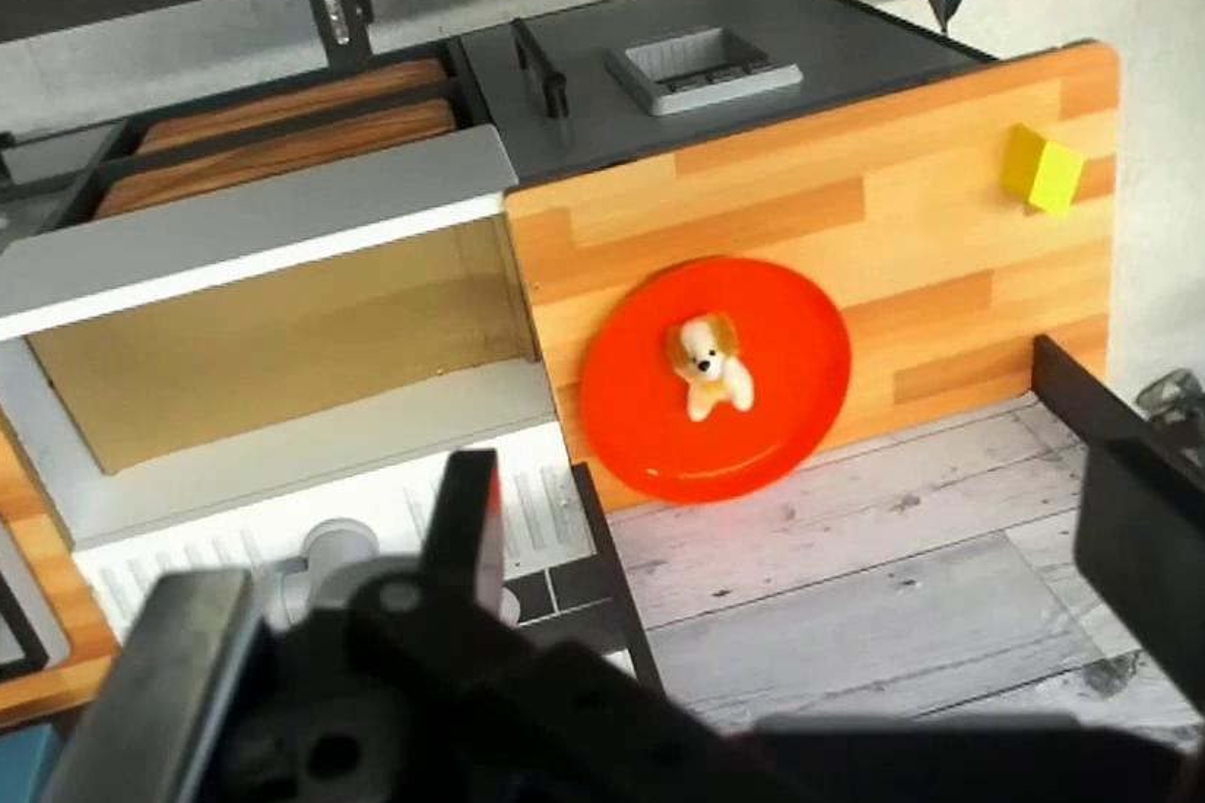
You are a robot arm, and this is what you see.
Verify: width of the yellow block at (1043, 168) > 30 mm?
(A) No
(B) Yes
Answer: B
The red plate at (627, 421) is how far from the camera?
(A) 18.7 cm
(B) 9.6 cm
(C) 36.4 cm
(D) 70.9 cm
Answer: D
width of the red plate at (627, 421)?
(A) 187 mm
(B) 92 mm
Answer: A
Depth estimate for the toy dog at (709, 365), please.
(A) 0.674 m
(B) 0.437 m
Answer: A
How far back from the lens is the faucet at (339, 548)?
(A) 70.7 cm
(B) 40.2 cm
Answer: A
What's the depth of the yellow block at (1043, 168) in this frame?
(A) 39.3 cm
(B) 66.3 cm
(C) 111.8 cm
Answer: B
